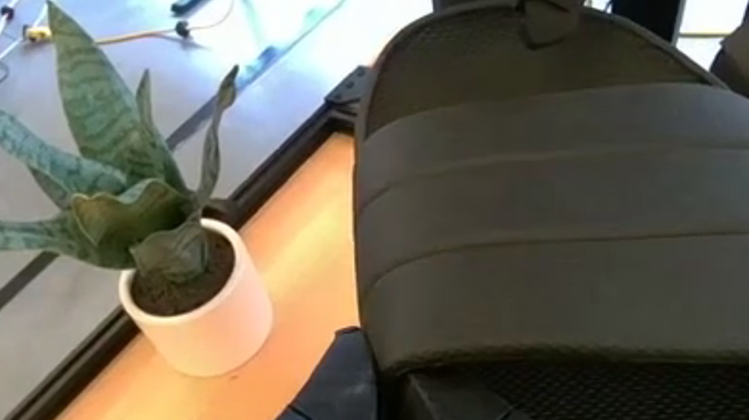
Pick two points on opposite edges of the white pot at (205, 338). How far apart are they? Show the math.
Actual size ≈ 8.9 cm
Edges: (150, 340), (255, 270)
Size in pixels = √((255 − 150)² + (340 − 270)²) = 126 px
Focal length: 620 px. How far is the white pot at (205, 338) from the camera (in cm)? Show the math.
Distance = focal length × actual size / size in pixels = 620 × 8.9 / 126 = 43.8 cm
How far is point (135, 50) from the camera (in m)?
2.809
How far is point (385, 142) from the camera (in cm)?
12.9
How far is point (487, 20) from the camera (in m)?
0.153
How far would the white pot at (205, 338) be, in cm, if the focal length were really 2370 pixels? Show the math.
Distance = focal length × actual size / size in pixels = 2370 × 8.9 / 126 = 167.4 cm
